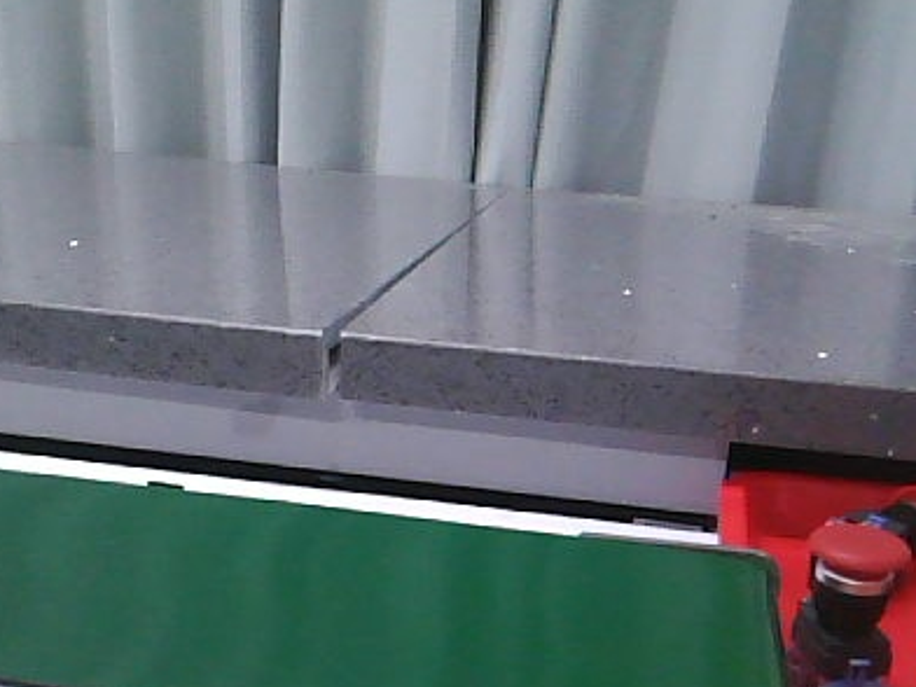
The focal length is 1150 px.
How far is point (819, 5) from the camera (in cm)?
113.3
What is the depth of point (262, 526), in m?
0.459
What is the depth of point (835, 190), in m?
1.211
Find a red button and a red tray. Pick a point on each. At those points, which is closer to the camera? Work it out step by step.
Red button: pixel (856, 550), depth ≈ 44.5 cm
Red tray: pixel (767, 505), depth ≈ 62.9 cm
Compare the depths: 44.5 < 62.9
Answer: red button
